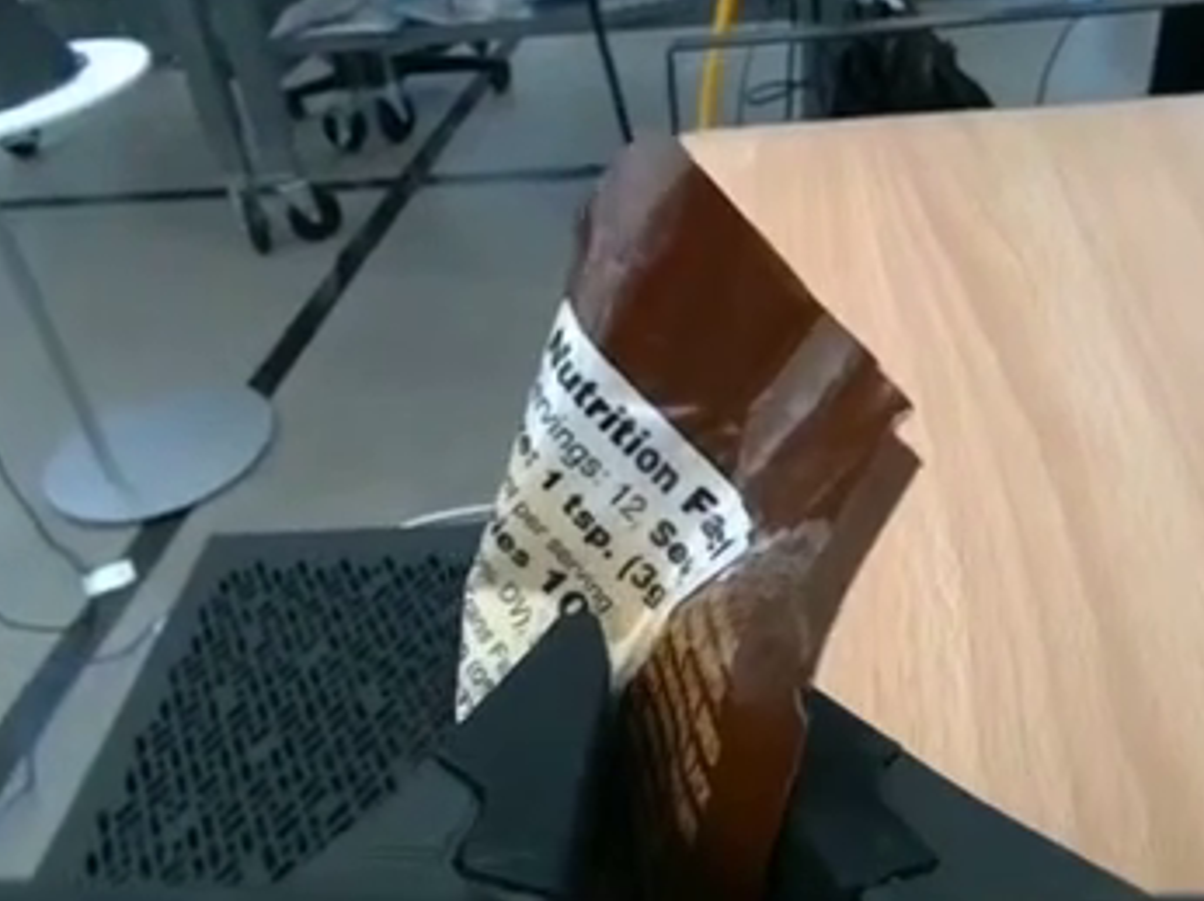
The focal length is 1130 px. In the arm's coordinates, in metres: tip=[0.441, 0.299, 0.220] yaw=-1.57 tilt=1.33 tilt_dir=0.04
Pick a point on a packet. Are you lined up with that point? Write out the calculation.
Packet: pixel (711, 467)
Spot straight below the gripper: (642, 663)
Offset right in the image: about 0.008 m
Offset up in the image: about -0.002 m
Image right, in the arm's axes = (cos(yaw), sin(yaw)) = (cos(-1.57), sin(-1.57)) = (0.001, -1.000)
Image up, in the arm's axes = (-sin(yaw), cos(yaw)) = (1.000, 0.001)
Move = offset right * image right + offset up * image up = 0.008 * (0.001, -1.000) + (-0.002) * (1.000, 0.001) = (-0.002, -0.008) m
New position = tip + move = (0.441, 0.299) + (-0.002, -0.008) = (0.439, 0.291) m
Length of the move = sqrt((-0.002)^2 + (-0.008)^2) = 0.008 m
Lined up (within 0.02 m)? 0.008 < 0.02, so yes
